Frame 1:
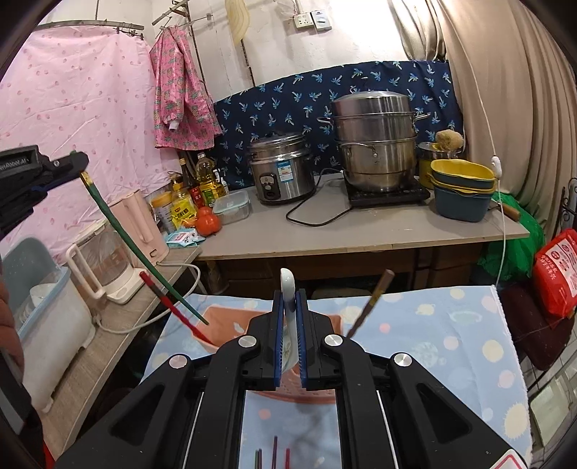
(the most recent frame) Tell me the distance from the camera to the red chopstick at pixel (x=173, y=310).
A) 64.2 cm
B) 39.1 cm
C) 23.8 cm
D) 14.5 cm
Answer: C
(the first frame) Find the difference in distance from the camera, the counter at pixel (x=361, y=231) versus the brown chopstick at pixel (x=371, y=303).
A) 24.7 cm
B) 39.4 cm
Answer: B
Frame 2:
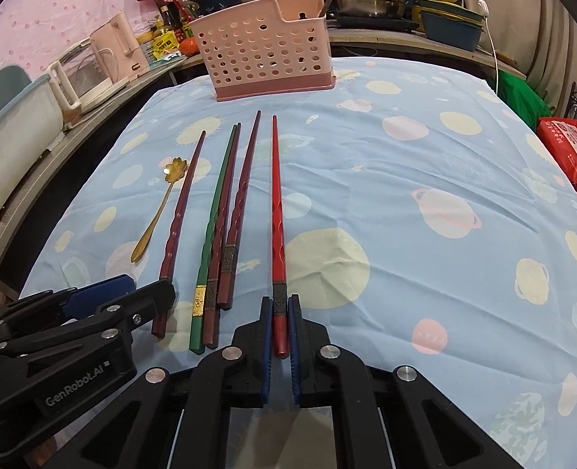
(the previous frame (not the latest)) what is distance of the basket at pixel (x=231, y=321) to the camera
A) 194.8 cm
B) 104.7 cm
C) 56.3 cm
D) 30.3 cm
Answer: D
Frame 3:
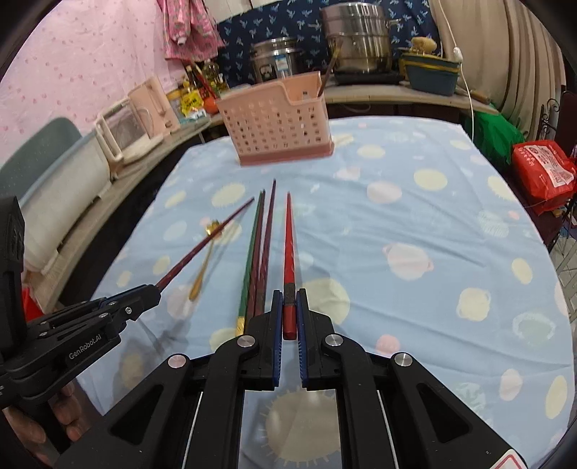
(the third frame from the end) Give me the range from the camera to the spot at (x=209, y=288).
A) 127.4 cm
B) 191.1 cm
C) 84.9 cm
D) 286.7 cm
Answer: C
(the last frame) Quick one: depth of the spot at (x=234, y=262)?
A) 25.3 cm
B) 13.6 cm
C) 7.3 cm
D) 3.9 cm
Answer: A
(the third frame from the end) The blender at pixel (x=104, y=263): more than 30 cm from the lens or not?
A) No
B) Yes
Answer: B
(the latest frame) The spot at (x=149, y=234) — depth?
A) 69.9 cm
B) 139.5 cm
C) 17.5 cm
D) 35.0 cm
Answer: D
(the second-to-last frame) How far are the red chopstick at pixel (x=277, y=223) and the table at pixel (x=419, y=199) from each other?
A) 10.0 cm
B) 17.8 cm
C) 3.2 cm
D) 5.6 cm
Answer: A
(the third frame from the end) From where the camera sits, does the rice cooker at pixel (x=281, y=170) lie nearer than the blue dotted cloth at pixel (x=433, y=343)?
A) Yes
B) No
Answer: B
